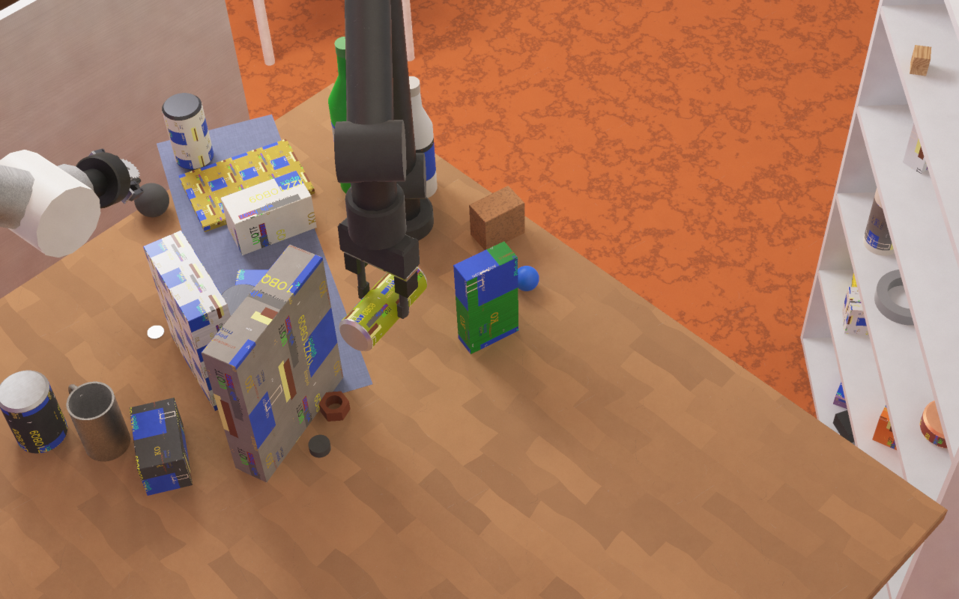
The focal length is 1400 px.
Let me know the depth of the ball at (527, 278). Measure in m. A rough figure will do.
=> 2.2
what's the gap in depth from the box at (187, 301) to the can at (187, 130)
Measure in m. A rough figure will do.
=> 0.4
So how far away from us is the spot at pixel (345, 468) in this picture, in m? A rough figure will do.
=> 2.0
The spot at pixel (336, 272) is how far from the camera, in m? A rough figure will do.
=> 2.2
